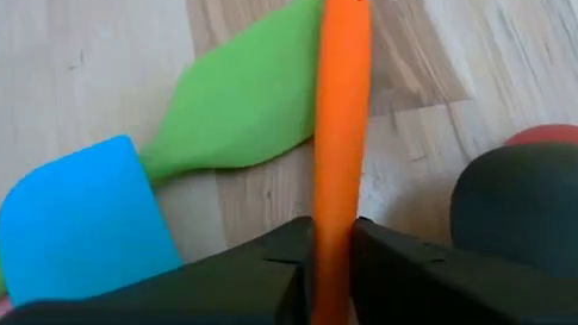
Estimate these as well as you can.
### How far is point (520, 99) from me, looking through this camera?
0.121m

### How far does the camera sit from the green spatula at (238, 104)?
0.111m

### Which is nearer to us in this shot, point (2, 264) or point (18, 68)?
point (2, 264)

### Guess how far the blue spatula at (84, 233) is from the lens.
0.091m

### depth of the orange spatula at (336, 95)
0.102m

### Is point (523, 213) less than 0.2m away from where the picture was taken? Return a boolean.
true

### distance from camera to point (365, 201)?
0.112m

